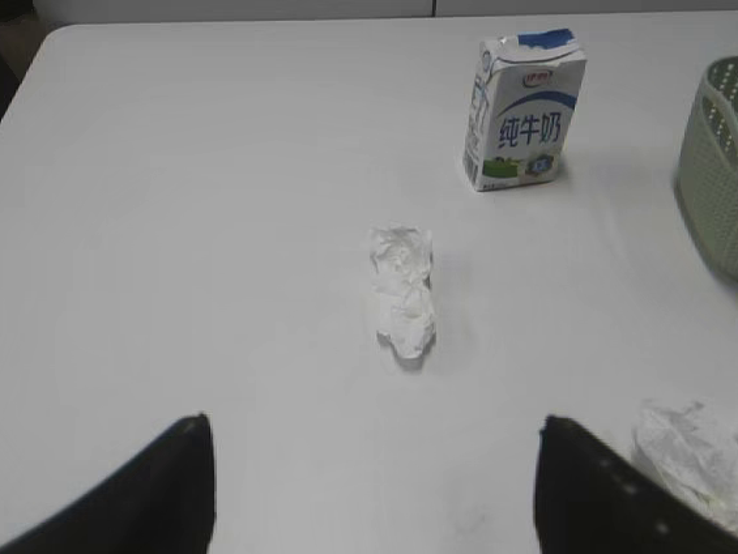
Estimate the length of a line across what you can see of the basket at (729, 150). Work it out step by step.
True size ≈ 14.9 cm
Opposite edges: (727, 58), (727, 275)
Size in pixels = 275 - 58 = 217 px
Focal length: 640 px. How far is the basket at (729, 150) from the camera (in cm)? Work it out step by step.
Distance from the camera = focal length · true size / size in pixels = 640 · 14.9 / 217 = 43.9 cm
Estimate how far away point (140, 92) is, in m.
0.57
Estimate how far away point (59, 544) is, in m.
0.08
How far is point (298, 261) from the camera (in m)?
0.45
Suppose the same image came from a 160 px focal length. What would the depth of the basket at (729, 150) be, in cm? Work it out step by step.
Distance from the camera = focal length · true size / size in pixels = 160 · 14.9 / 217 = 11.0 cm
